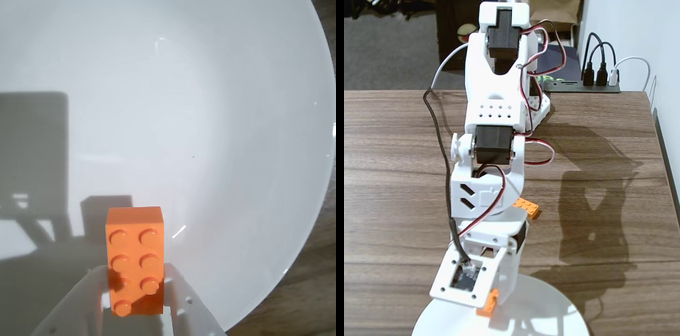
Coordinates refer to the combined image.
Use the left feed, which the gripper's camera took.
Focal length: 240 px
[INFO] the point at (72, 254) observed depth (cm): 10.8
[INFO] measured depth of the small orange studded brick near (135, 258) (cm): 8.3
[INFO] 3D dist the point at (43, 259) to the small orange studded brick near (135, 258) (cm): 5.3
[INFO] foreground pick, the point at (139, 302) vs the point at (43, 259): point at (139, 302)
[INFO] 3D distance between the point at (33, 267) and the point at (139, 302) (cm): 5.6
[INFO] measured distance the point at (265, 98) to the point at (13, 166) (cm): 11.7
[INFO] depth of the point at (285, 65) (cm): 10.7
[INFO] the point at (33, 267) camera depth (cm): 10.3
